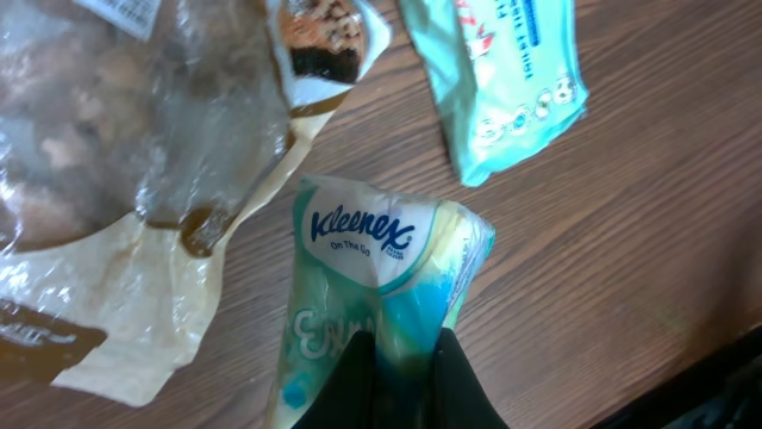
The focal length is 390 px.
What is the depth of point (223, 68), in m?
0.149
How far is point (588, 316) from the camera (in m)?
0.274
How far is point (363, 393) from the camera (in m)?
0.062
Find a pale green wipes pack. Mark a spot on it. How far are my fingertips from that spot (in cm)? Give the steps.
Where the fingertips would meet: at (378, 352), depth ≈ 9.5 cm
Pale green wipes pack: at (495, 45), depth ≈ 15.5 cm
Forward = object depth - fingertip depth = 15.5 - 9.5 = 6.0 cm
Right of the fingertips ≈ 4.7 cm
Down from the fingertips ≈ -10.2 cm
Distance = sqrt(forward^2 + right^2 + down^2) = sqrt(6.0^2 + 4.7^2 + (-10.2)^2) = 12.7 cm
